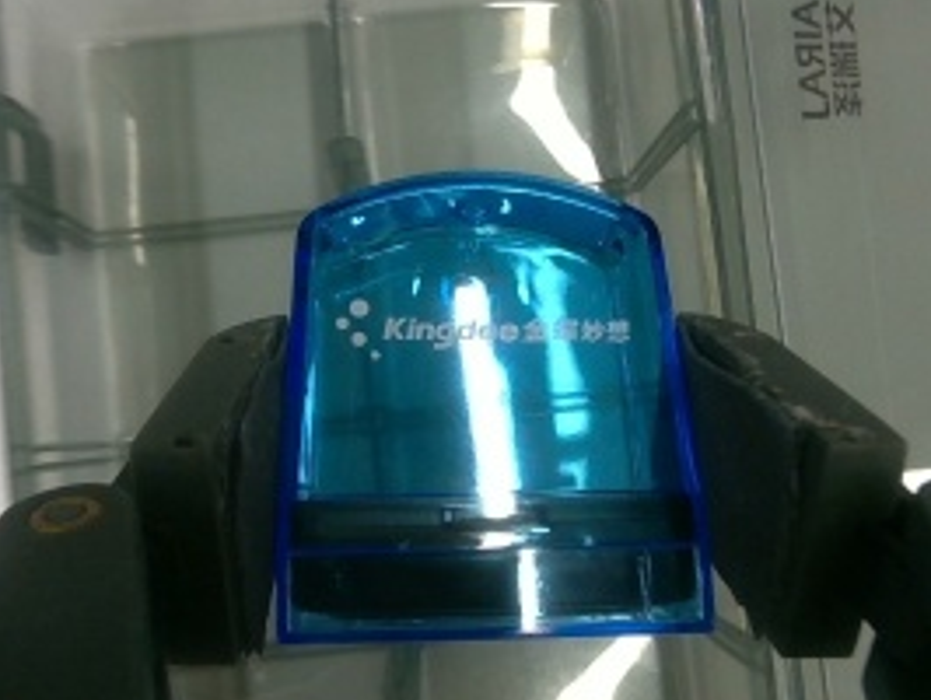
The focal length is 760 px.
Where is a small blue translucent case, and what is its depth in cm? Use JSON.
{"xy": [491, 502], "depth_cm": 8.4}
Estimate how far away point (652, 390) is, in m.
0.090
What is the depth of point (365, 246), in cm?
9.2
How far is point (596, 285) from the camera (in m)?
0.091
